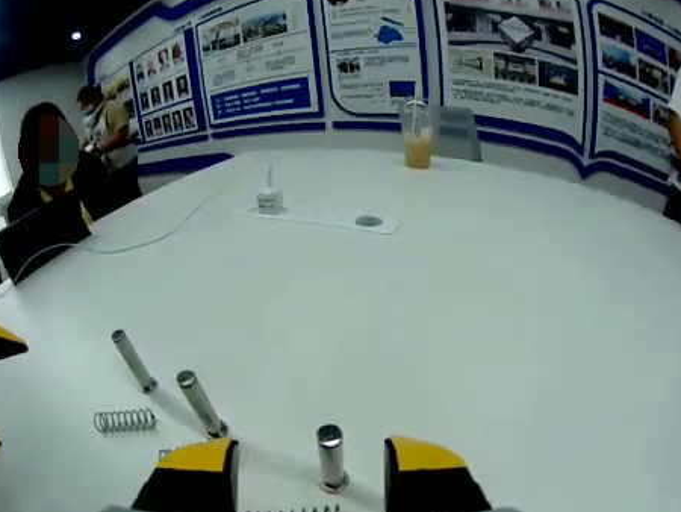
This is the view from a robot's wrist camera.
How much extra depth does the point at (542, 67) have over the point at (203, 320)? 1115 millimetres
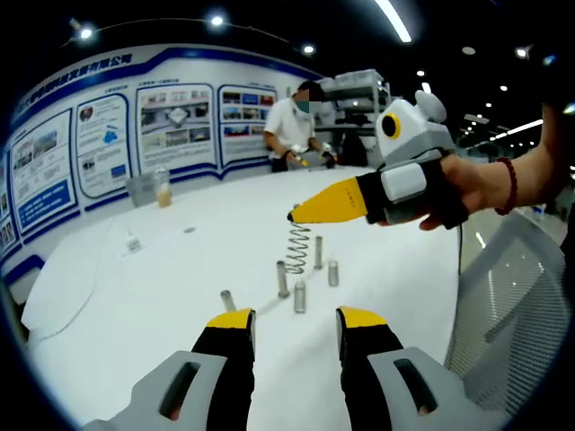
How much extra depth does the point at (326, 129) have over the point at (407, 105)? 2405 millimetres
